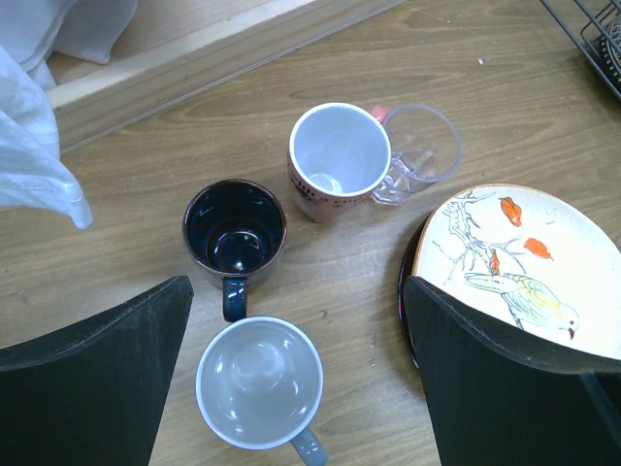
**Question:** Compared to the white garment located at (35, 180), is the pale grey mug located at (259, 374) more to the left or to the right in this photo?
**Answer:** Right

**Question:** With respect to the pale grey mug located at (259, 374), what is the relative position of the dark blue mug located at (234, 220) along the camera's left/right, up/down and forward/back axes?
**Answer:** 1 inch to the left / 4 inches up / 0 inches forward

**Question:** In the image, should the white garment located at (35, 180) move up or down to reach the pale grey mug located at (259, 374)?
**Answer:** Down

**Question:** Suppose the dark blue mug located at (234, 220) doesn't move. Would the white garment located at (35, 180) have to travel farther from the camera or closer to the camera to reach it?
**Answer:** Farther

